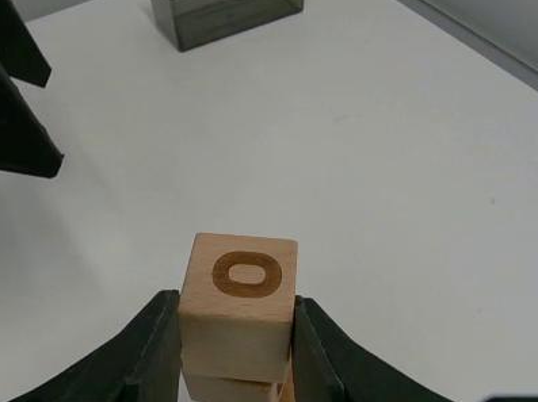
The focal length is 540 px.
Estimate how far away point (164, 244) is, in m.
0.411
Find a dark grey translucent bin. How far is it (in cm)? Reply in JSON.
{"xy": [202, 4], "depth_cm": 52.6}
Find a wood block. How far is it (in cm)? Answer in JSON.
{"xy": [236, 311], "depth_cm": 13.2}
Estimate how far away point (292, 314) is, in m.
0.132
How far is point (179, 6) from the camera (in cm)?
51.6
